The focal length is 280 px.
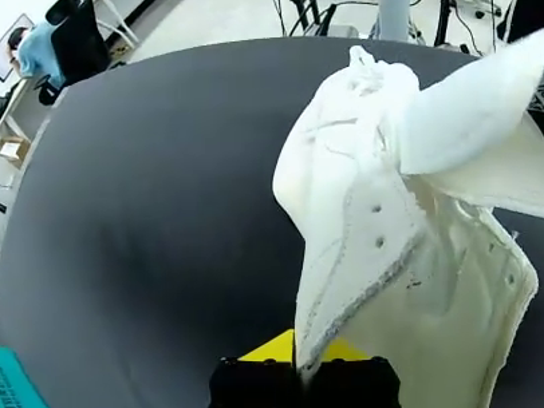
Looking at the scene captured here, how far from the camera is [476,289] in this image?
13.4 cm

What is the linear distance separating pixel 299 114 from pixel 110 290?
1.005 ft

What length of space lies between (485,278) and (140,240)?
33.7 centimetres

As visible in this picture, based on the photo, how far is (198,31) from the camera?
1983mm

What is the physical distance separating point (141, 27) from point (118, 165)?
10.532 feet

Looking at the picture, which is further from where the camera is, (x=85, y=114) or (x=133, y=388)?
(x=85, y=114)

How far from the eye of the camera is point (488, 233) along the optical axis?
140 mm

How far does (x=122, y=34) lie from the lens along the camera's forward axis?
85.65 inches

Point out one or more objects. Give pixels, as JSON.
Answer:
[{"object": "tongue", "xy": [508, 123]}]

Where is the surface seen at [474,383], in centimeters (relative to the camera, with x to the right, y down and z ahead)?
(12.1, 10.9, 11.3)

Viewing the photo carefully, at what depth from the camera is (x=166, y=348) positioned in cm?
24.8

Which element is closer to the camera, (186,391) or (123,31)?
(186,391)

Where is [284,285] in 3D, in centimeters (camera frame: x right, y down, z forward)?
(1.0, 7.0, 23.5)

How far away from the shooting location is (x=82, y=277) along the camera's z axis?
325mm

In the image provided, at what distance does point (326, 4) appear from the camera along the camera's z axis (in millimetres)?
1634

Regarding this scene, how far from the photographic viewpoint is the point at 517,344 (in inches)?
5.77

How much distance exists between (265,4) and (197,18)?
0.680 metres
